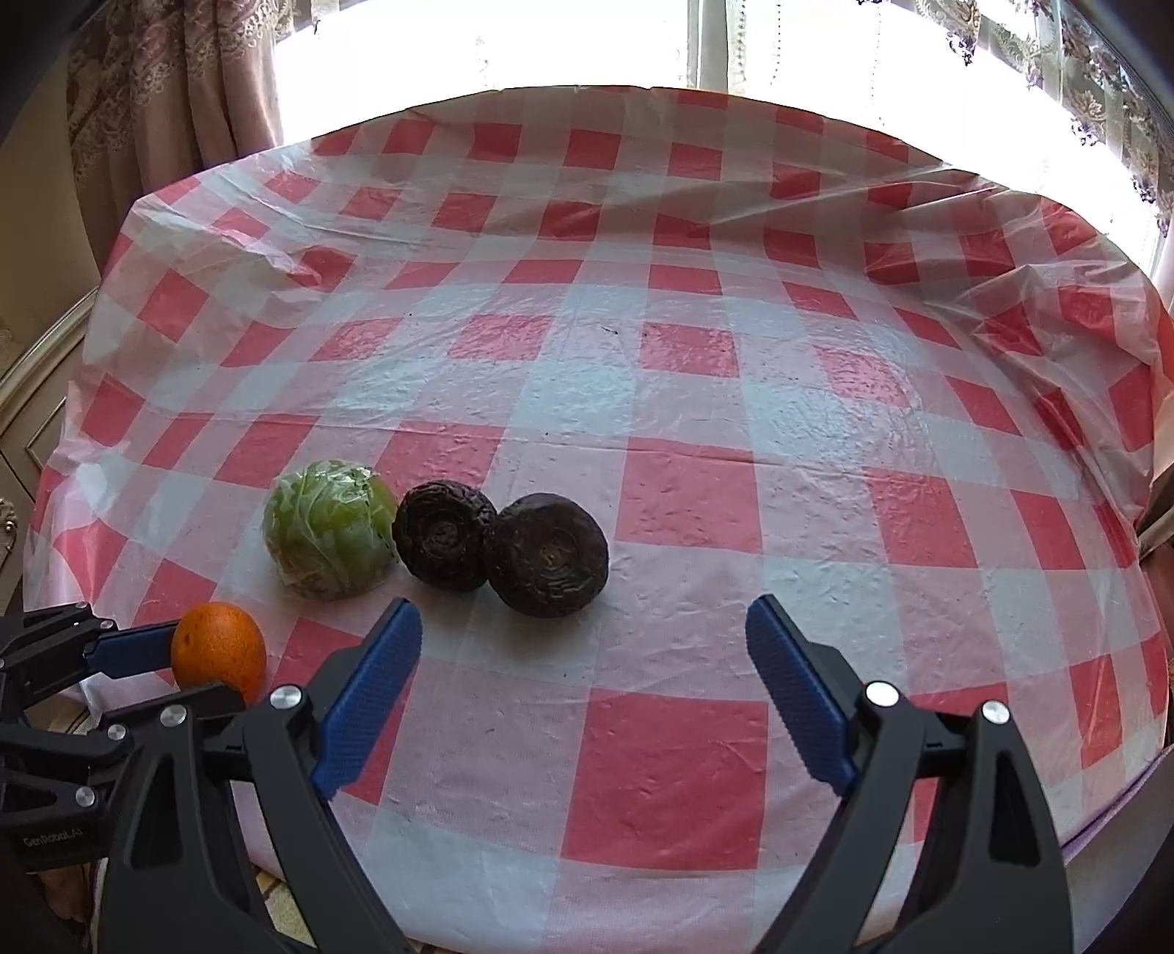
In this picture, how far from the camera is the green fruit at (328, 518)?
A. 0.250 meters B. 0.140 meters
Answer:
B
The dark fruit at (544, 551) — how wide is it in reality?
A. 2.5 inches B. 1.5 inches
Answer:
B
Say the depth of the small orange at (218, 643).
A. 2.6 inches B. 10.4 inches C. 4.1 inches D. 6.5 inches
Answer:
C
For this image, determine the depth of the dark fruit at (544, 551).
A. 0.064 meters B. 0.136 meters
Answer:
B
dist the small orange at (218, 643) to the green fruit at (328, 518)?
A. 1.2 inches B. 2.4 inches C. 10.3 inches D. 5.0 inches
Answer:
B
